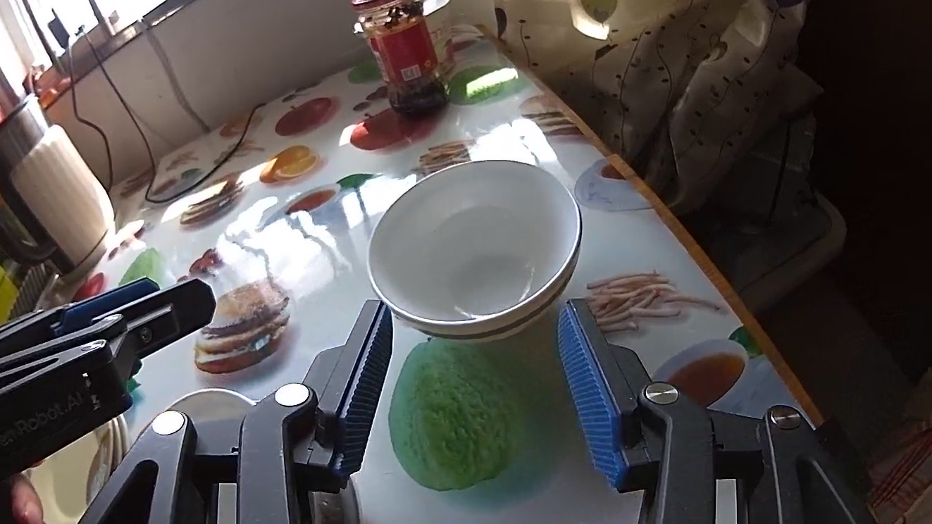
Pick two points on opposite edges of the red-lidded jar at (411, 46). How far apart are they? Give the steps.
Physical size ≈ 5.7 cm
Endpoints: (375, 57), (432, 41)
Apparent size = √((432 − 375)² + (57 − 41)²) = 59 px
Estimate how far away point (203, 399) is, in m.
0.159
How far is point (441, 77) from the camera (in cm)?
42.9
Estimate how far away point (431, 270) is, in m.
0.244
